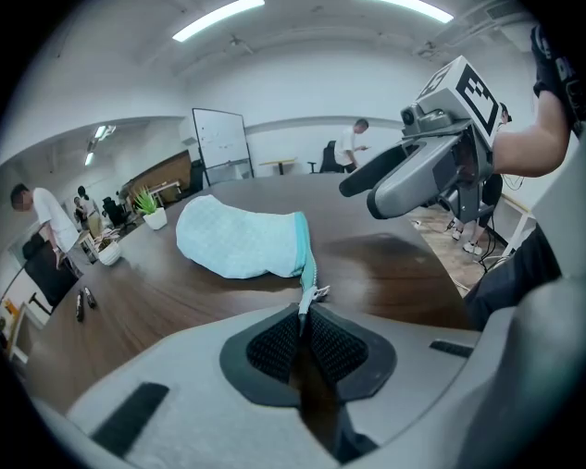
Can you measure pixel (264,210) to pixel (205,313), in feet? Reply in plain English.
The segment joining pixel (264,210) and pixel (205,313) has a length of 0.8ft.

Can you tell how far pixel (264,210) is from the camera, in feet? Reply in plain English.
The distance between the camera and pixel (264,210) comes out to 1.0ft.

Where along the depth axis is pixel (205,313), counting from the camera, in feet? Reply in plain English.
Judging by eye, pixel (205,313) is 0.4ft from the camera.

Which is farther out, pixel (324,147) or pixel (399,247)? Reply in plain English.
Of pixel (324,147) and pixel (399,247), the more distant from the viewpoint is pixel (324,147).

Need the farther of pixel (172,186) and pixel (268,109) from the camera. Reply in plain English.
From the camera's viewpoint, the farther of pixel (172,186) and pixel (268,109) is pixel (172,186).

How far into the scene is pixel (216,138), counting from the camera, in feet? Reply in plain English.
The scene depth at pixel (216,138) is 5.8ft.

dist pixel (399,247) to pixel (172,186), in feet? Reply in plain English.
Measured in 3D, the distance from pixel (399,247) to pixel (172,186) is 13.3ft.

